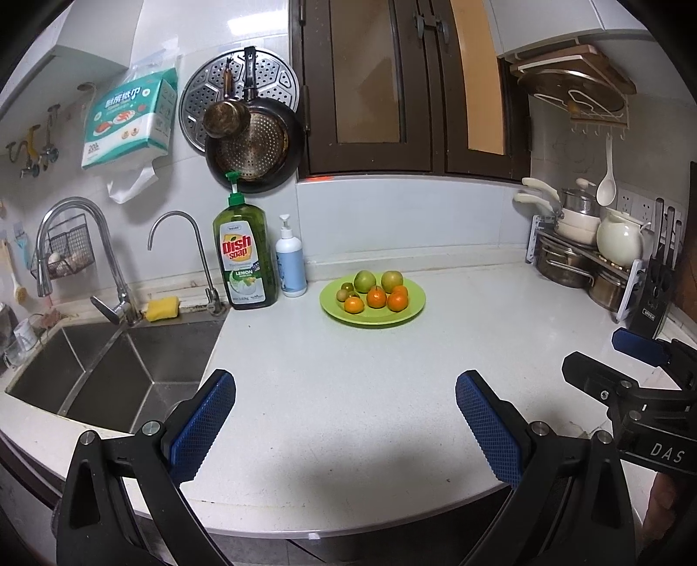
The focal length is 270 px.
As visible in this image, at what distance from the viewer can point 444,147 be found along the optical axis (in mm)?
639

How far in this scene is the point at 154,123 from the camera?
36.4 cm

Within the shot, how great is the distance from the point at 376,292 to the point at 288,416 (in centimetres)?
30.3

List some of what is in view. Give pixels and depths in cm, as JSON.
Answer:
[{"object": "dish soap", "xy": [245, 262], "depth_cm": 51.5}, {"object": "green plate", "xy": [372, 319], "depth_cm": 49.6}]

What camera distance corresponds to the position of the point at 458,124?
0.607 metres

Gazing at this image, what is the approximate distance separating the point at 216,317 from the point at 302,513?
1.600 ft

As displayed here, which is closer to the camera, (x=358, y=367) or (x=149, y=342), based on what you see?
(x=358, y=367)

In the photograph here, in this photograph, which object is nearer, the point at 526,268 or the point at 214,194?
the point at 214,194

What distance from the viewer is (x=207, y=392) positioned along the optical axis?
3.40 inches

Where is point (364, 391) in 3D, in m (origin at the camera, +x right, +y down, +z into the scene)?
(0.026, 0.133, 0.354)

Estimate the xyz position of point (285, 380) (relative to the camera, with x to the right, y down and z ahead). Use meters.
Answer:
(-0.090, 0.126, 0.379)

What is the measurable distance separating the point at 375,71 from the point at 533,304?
731 mm

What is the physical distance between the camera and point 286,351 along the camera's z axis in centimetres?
44.0

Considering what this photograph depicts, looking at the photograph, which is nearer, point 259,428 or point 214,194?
point 259,428

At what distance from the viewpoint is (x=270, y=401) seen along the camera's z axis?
341 mm

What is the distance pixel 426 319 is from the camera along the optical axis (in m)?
0.505

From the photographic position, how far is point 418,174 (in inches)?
26.11

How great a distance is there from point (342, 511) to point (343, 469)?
2.07 inches
